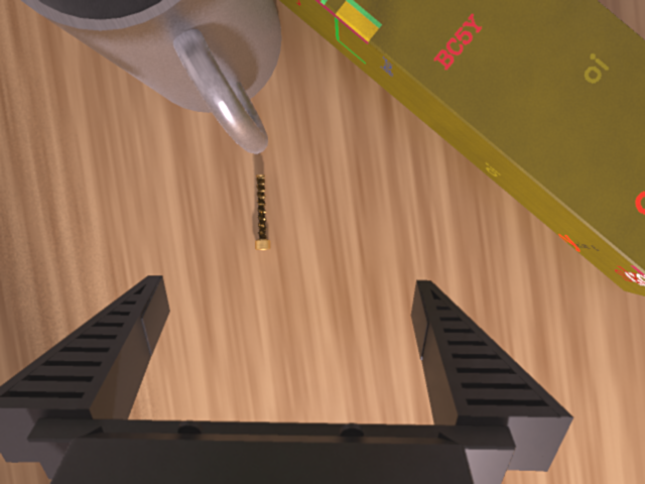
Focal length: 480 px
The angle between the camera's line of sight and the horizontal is 86°.
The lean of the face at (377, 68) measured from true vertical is 0°.
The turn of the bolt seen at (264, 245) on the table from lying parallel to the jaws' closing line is 87°.
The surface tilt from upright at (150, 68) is 0°.
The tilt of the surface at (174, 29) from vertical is 0°.
